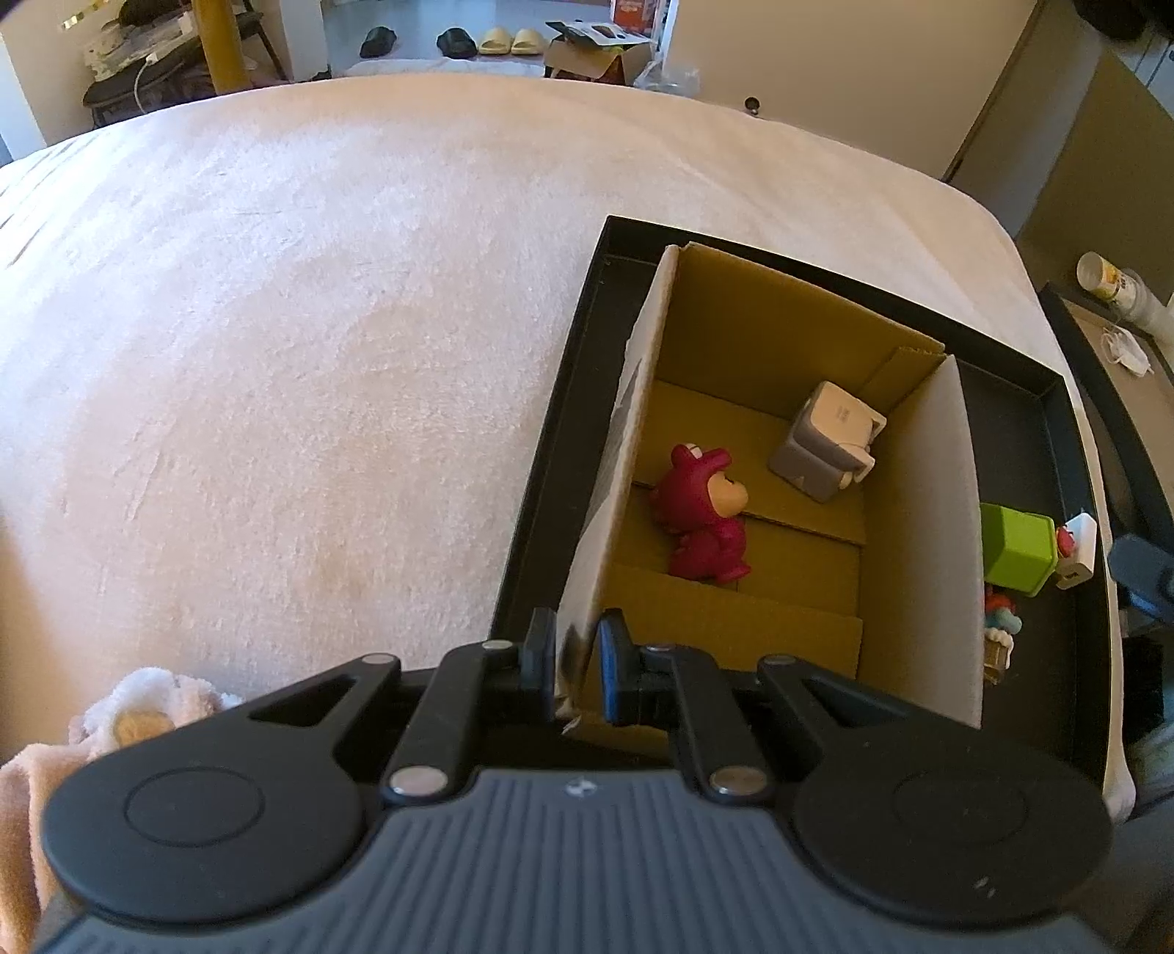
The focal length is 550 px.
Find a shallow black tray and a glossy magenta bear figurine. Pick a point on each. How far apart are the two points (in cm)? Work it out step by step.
Shallow black tray: pixel (1025, 455), depth ≈ 31.1 cm
Glossy magenta bear figurine: pixel (698, 505), depth ≈ 22.7 cm
Gap in the image plane ≈ 28.9 cm
Depth gap = 31.1 − 22.7 = 8.4 cm
Total distance = √(gap in the image plane² + depth gap²) = √(28.9² + 8.4²) = 30.1 cm
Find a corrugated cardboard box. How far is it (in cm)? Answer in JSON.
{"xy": [866, 584], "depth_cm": 24.8}
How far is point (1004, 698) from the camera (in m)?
0.235
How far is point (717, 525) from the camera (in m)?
0.230
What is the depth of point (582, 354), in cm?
30.2
